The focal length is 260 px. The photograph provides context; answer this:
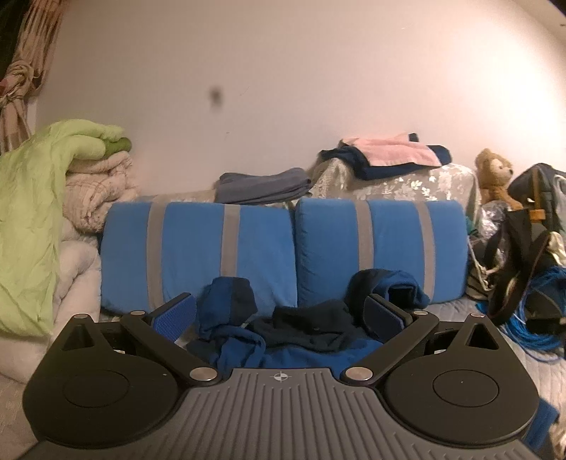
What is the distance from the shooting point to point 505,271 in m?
0.609

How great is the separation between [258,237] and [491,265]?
2.463ft

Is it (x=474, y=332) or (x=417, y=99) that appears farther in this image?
(x=417, y=99)

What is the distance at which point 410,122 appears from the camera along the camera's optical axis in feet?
3.062

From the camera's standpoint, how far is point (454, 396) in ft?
0.144

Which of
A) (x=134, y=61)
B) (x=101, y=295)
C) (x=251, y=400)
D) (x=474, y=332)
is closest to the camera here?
(x=251, y=400)

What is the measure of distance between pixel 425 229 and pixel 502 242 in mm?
310

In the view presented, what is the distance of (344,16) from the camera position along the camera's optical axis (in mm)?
795

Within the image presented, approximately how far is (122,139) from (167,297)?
636mm

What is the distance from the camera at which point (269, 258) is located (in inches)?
26.92

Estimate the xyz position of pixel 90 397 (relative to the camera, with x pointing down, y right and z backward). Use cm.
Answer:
(3.9, -4.6, -4.1)

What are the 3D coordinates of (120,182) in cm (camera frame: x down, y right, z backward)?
(-17.8, -54.0, -74.2)

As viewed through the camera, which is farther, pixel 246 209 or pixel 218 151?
pixel 218 151

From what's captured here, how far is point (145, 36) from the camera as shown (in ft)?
2.533

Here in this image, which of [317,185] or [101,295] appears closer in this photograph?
[101,295]

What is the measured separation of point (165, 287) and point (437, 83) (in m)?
1.317

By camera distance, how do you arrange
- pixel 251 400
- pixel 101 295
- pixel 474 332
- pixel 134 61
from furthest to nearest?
pixel 134 61 → pixel 101 295 → pixel 474 332 → pixel 251 400

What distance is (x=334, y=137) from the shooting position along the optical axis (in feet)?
3.096

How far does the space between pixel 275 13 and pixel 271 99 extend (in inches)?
16.23

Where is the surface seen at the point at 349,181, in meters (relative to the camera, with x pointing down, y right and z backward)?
(-0.173, 0.212, -0.802)

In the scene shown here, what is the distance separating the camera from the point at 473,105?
90.8 cm

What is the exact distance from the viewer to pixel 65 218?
524 mm

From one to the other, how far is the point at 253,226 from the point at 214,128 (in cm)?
47.7
